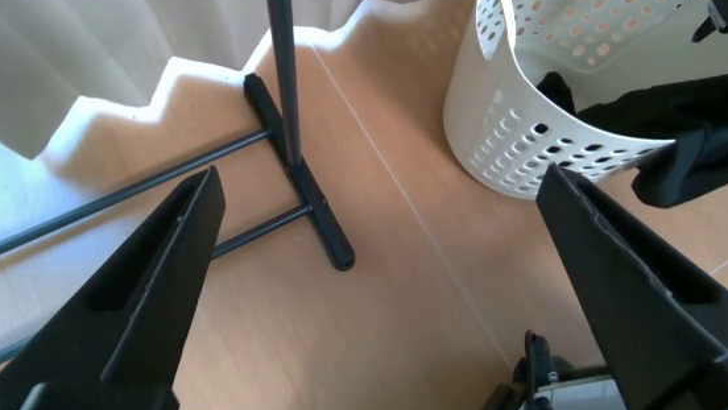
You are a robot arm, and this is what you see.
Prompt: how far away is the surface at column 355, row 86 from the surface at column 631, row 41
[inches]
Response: About 20 in.

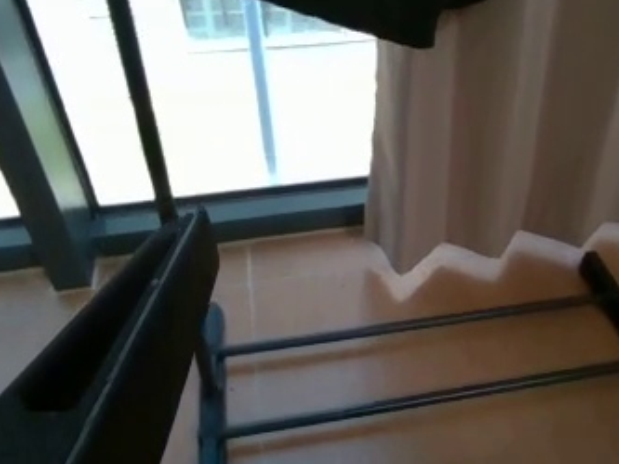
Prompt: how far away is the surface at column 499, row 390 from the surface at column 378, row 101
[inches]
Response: About 20 in.

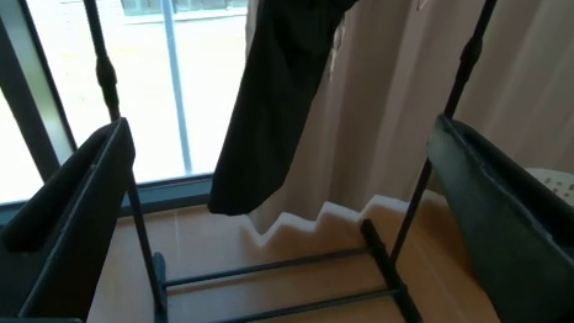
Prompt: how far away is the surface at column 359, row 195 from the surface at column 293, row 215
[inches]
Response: About 10 in.

